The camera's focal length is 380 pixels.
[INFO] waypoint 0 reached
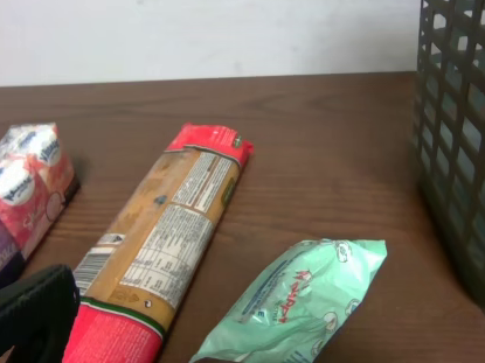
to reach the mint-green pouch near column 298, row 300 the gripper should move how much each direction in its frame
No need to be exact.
1 inch to the right, 4 inches down and 4 inches forward.
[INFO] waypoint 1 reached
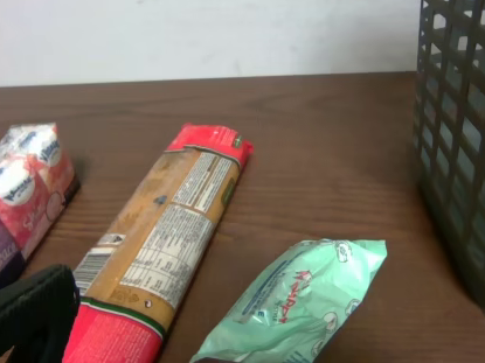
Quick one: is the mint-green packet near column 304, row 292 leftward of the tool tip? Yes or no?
No.
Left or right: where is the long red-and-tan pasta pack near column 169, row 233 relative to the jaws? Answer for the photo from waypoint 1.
Left.
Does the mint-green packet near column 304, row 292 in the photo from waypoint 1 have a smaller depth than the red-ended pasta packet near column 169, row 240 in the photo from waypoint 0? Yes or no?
Yes.
